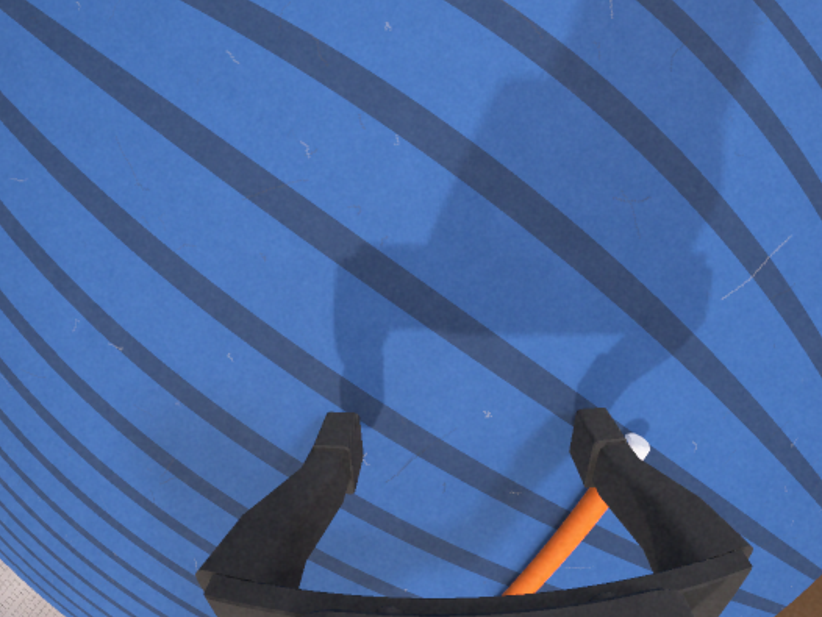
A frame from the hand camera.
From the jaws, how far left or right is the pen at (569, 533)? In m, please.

0.04 m right

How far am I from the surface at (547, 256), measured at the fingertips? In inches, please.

2 in

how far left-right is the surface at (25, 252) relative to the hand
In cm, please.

18 cm left

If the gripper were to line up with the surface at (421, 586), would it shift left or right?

left

